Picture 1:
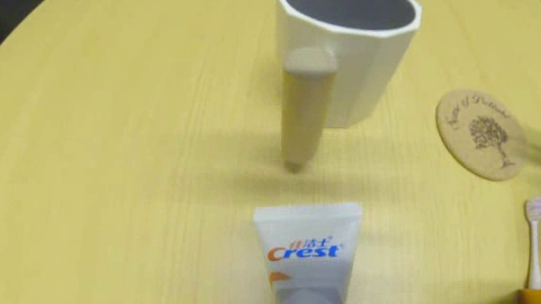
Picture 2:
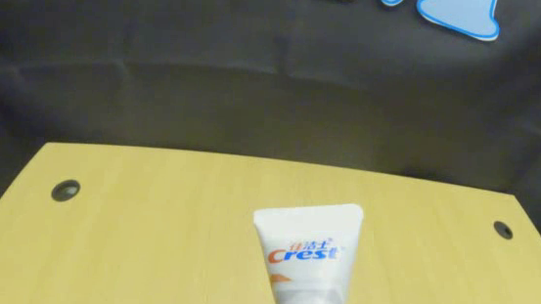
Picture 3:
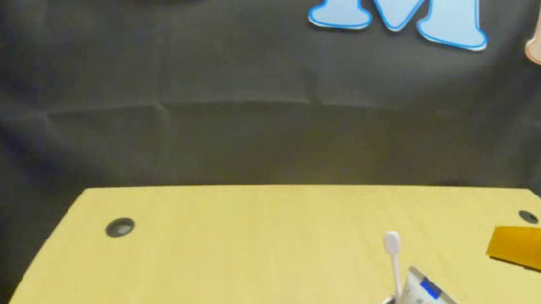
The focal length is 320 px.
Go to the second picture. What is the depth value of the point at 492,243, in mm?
528 millimetres

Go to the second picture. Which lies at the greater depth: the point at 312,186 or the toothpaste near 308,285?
the point at 312,186

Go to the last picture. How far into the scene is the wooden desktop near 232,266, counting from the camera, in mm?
447 millimetres

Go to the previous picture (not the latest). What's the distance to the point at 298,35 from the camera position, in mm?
572 millimetres

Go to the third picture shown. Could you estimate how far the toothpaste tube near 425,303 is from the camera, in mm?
200 millimetres

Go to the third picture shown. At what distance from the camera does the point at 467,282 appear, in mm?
391 millimetres

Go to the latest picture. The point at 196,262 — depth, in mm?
456 millimetres

